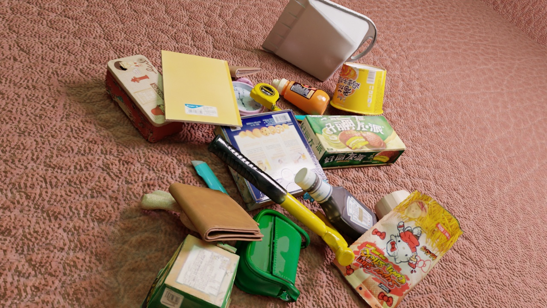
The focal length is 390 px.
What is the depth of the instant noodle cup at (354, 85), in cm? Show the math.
Opposite edges: (330, 101), (383, 111)
Actual span ≈ 13.8 cm
Span in the image = √((383 − 330)² + (111 − 101)²) = 54 px
Depth = focal length × actual span / span in the image = 390 × 13.8 / 54 = 99.7 cm
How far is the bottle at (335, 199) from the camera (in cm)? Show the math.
Opposite edges: (298, 171), (366, 231)
Actual span ≈ 16.8 cm
Span in the image = √((366 − 298)² + (231 − 171)²) = 91 px
Depth = focal length × actual span / span in the image = 390 × 16.8 / 91 = 72.0 cm
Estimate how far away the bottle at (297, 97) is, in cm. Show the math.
Opposite edges: (271, 84), (329, 103)
Actual span ≈ 15.1 cm
Span in the image = √((329 − 271)² + (103 − 84)²) = 61 px
Depth = focal length × actual span / span in the image = 390 × 15.1 / 61 = 96.5 cm
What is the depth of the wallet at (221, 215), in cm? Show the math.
Opposite edges: (169, 185), (261, 239)
Actual span ≈ 16.0 cm
Span in the image = √((261 − 169)² + (239 − 185)²) = 107 px
Depth = focal length × actual span / span in the image = 390 × 16.0 / 107 = 58.3 cm
